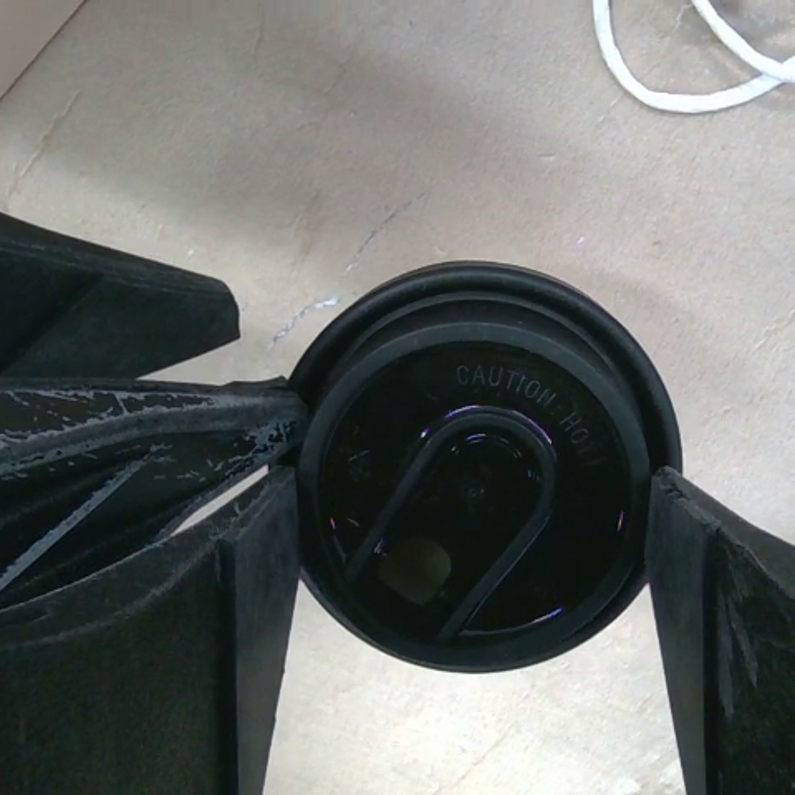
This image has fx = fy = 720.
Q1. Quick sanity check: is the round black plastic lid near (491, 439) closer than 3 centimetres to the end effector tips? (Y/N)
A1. Y

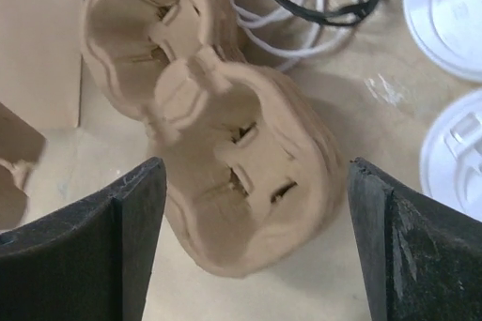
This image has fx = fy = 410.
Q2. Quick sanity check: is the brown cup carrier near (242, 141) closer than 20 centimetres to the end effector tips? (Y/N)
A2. Y

